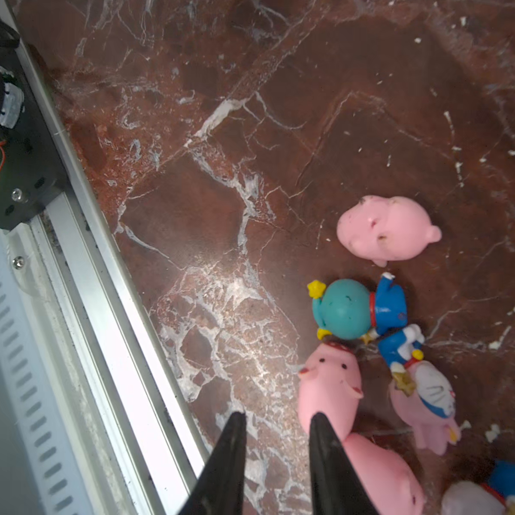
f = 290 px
From the camera's view, is it false that the pink pig located at x=385, y=231 is to the right of the gripper?
No

If you stood in front of the camera, facing it, which way, right or left, would you turn your head to look straight at the teal-hooded figurine located at x=340, y=307?
Left

